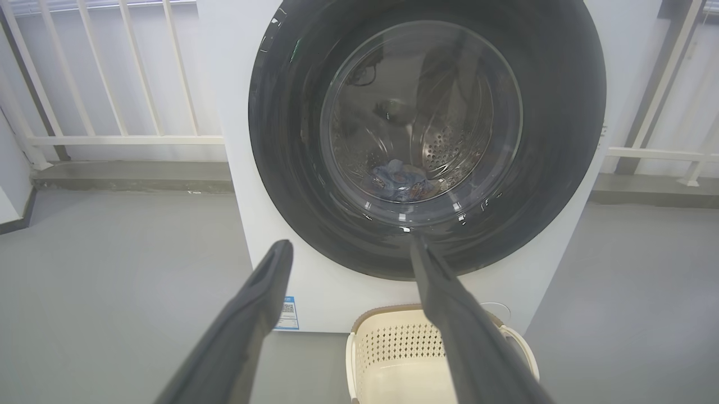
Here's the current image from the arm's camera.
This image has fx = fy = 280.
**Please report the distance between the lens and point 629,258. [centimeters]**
about 94.8 centimeters

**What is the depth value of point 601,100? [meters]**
about 0.348 meters

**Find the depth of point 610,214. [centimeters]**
about 126.5 centimeters

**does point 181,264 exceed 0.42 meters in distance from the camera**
yes

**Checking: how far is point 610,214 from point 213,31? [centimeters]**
about 167.7 centimeters

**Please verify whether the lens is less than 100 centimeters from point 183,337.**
yes

